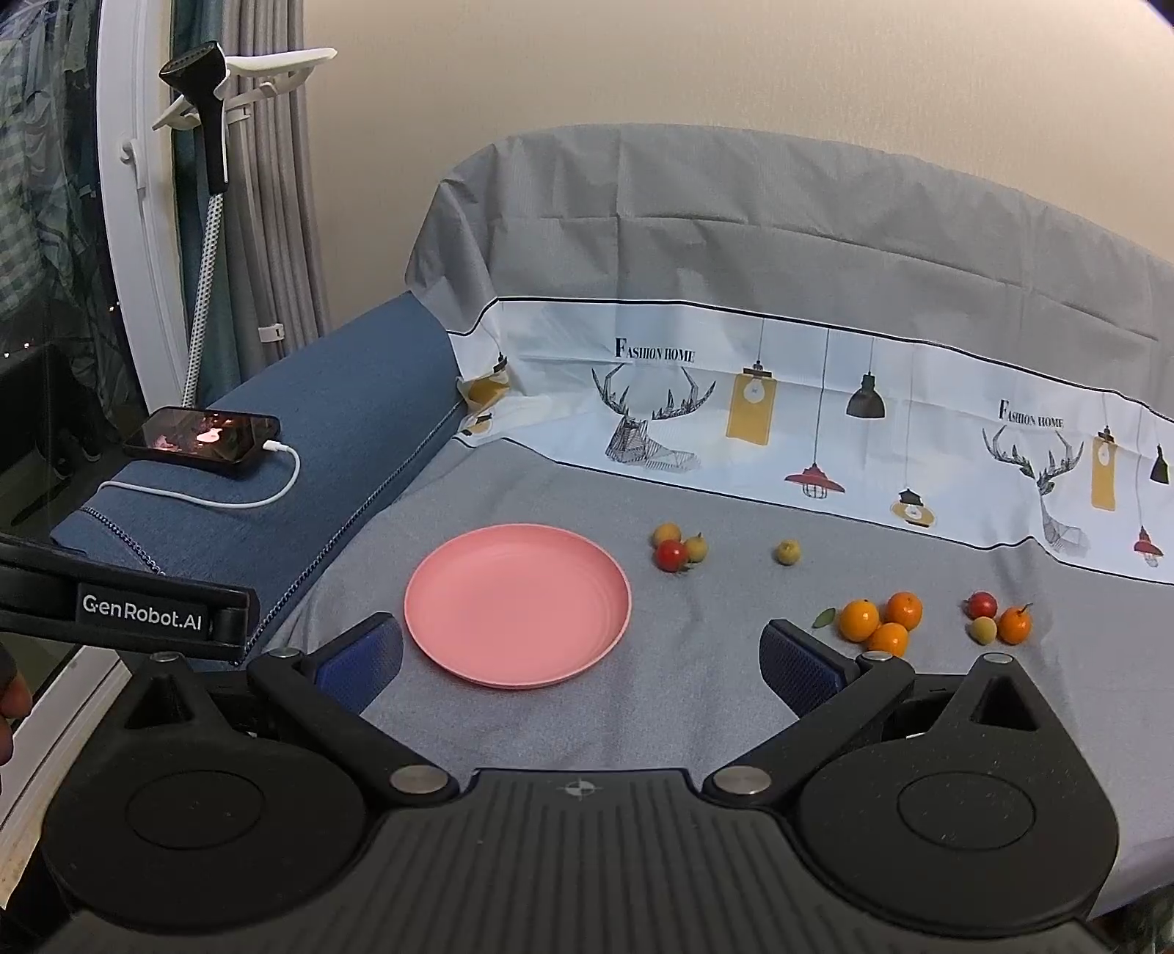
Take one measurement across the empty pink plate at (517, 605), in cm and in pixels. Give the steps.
Real size ≈ 20.0 cm
Opposite edges: (403, 606), (632, 606)
Size in pixels = 632 − 403 = 229 px
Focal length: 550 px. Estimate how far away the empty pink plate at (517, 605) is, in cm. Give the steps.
Depth = focal length × real size ÷ size in pixels = 550 × 20.0 ÷ 229 = 48.0 cm
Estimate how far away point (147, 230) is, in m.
0.775
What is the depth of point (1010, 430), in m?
0.644
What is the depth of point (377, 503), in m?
0.588
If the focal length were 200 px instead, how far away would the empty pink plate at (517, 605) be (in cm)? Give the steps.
Depth = focal length × real size ÷ size in pixels = 200 × 20.0 ÷ 229 = 17.5 cm
